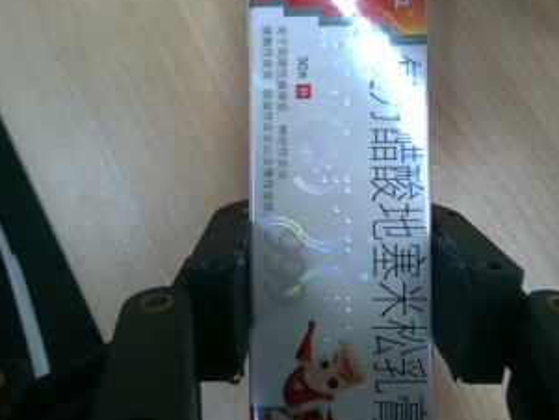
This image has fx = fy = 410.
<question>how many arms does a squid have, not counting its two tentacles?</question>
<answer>eight arms</answer>
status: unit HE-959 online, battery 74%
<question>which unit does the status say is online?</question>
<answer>The unit online is HE-959.</answer>
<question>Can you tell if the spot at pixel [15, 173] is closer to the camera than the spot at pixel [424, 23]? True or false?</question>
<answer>False</answer>
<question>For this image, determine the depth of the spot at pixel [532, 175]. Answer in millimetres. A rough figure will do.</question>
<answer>108 millimeters</answer>
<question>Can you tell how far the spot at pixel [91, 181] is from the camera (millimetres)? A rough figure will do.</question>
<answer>120 millimeters</answer>
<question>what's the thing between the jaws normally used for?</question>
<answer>It's packaging for a medicated cream that is put on the skin to treat problems like dermatitis and itching.</answer>
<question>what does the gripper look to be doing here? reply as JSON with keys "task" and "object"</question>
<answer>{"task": "gripping or picking up a box", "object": "medicine cream carton"}</answer>
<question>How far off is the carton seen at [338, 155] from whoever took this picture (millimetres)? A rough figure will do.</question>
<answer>75 millimeters</answer>
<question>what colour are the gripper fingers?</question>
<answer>black or very dark</answer>
